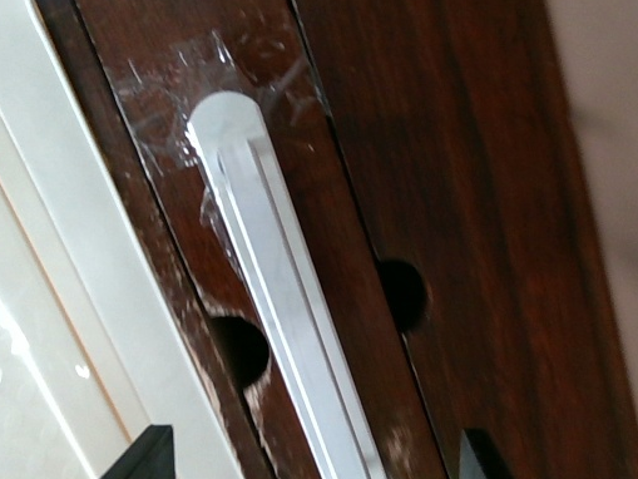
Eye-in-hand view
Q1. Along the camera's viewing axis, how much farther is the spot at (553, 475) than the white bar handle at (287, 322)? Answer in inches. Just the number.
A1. 2.6

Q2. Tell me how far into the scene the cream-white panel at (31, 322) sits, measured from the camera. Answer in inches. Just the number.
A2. 8.6

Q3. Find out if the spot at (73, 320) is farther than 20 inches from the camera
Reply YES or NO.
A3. NO

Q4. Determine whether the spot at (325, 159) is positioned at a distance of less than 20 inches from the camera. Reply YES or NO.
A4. YES

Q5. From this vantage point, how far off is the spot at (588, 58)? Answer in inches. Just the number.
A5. 8.5

